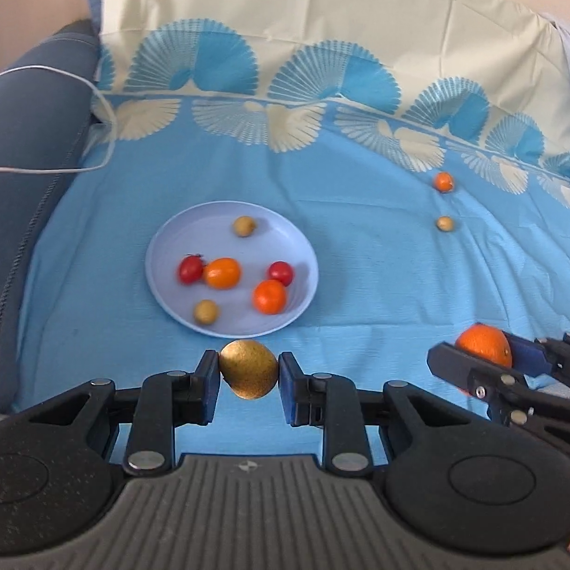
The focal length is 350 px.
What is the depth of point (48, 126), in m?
0.387
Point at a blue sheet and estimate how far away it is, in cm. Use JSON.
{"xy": [523, 263], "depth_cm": 47.7}
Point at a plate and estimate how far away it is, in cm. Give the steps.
Location: (202, 230)
Edges: (145, 269), (317, 269)
Size in the image = 317 − 145 = 172 px
Actual size ≈ 19.4 cm
Depth = focal length × actual size / size in the image = 350 × 19.4 / 172 = 39.5 cm
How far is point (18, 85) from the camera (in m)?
0.362
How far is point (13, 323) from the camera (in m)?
0.309
